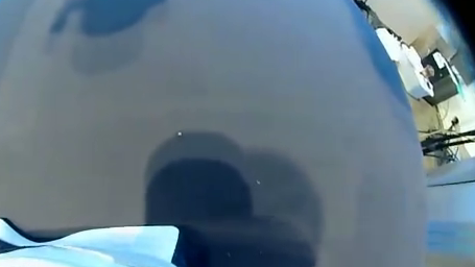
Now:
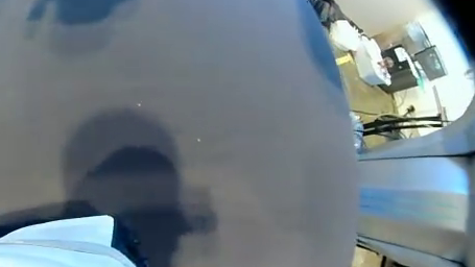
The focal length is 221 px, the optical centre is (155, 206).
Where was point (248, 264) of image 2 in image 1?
out of view
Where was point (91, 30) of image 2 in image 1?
[118, 41]
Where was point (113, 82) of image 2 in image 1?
[145, 104]
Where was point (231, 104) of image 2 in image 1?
[297, 133]
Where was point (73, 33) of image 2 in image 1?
[98, 45]
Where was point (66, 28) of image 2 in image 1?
[94, 40]
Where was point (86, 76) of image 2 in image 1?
[112, 96]
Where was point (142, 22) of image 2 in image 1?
[179, 28]
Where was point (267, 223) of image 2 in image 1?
out of view
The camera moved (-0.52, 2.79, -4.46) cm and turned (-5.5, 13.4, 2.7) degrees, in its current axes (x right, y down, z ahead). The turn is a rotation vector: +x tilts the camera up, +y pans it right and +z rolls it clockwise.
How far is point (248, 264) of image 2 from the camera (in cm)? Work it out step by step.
Match in image 1: out of view, so can't triangulate
Depth by eye ~ 20.8 cm
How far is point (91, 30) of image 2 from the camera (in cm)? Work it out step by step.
Match in image 1: (118, 41)
Lens distortion: too large to triangulate
Depth by eye ~ 17.1 cm
